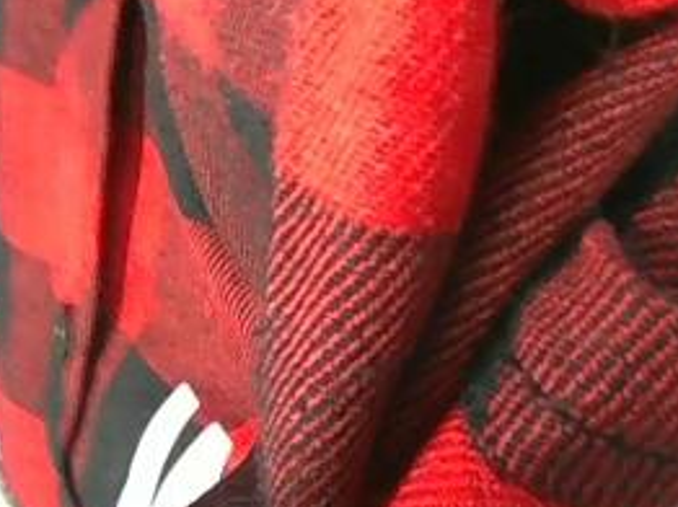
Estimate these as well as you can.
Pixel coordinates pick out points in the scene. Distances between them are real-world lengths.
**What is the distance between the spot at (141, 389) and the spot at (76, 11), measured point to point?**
I get 7.0 centimeters.

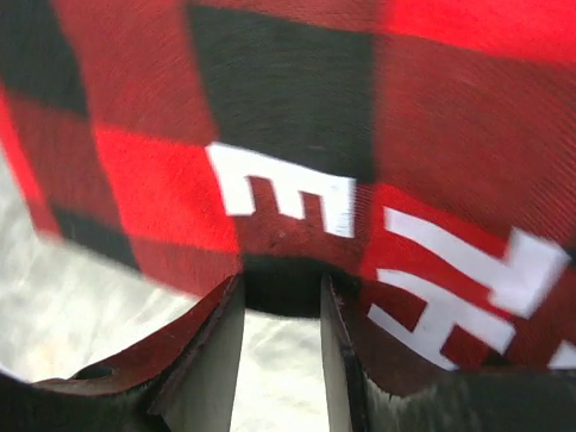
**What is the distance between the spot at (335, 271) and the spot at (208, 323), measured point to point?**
I get 4.9 centimeters.

